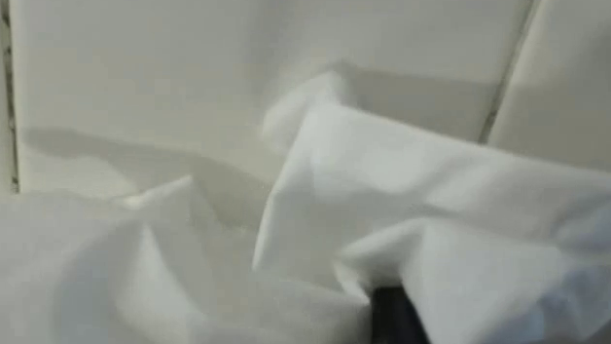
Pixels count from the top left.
(1) Say the depth of the surface at (384, 46). Roughly is fine.
Solution: Depth: 161 mm.
(2) The surface at (169, 55) and the surface at (259, 72): distance? Roughly is fine.
Solution: About 20 mm, straight-line.
(3) How far is the surface at (533, 115) from me, looking through this camera? Roughly is fine.
Solution: Its depth is about 172 mm.
(4) Tell me if the surface at (259, 72) is nearer to the camera than 73 mm.
Solution: no
(5) Compute the depth of the surface at (226, 42) in camera coordinates. Roughly is fine.
Solution: Roughly 158 mm.
(6) Tell me the distance from the camera to the surface at (169, 55). Roughly is fine.
Solution: I'd estimate 159 mm.
(7) What is the distance between the surface at (533, 115) and the surface at (226, 42), measured point to point? Roughly is fine.
Solution: It's about 74 mm.
(8) how far apart the surface at (384, 46) and the surface at (13, 327)
Roughly is fine.
Solution: It comes to 103 mm.
